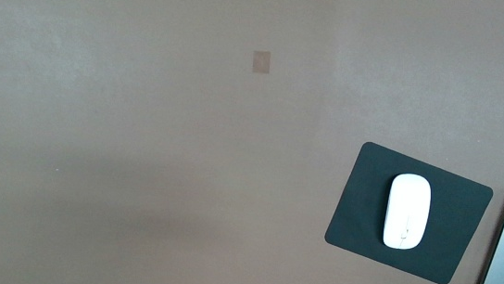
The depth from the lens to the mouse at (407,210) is 507 millimeters.
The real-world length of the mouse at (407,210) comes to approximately 112 millimeters.
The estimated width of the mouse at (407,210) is 60 millimeters.
